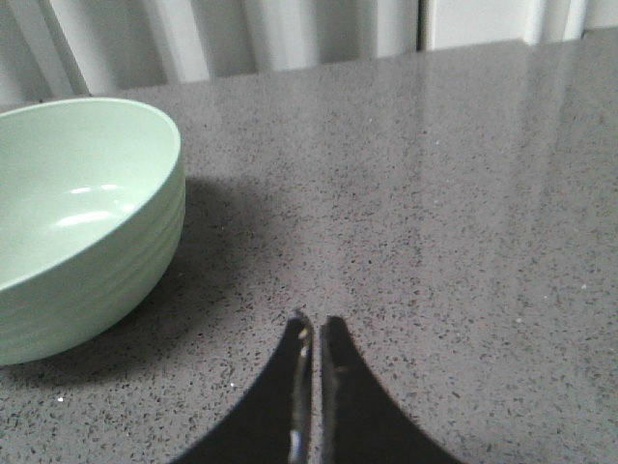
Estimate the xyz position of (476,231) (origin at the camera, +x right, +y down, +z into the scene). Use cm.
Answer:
(11.3, 0.7, 32.6)

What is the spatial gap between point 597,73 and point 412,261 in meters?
0.334

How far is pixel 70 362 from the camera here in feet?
0.919

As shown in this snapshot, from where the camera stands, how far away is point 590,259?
0.296 m

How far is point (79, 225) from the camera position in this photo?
35.8 centimetres

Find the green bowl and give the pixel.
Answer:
(87, 223)

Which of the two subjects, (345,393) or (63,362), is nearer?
(345,393)

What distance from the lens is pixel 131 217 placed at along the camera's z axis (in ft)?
0.737

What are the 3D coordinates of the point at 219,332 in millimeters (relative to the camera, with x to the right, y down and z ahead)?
(-56, 66, 285)

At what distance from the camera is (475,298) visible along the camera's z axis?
0.283 m

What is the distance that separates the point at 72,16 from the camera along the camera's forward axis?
0.548 meters

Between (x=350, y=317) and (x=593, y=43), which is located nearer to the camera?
(x=350, y=317)

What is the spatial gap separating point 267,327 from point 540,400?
0.487 ft

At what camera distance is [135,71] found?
601 millimetres

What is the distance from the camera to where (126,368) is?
0.892 ft

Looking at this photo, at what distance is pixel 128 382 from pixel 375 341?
5.48 inches

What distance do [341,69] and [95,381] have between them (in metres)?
0.440

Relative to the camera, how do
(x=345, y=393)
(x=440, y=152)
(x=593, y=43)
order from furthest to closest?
(x=593, y=43) → (x=440, y=152) → (x=345, y=393)
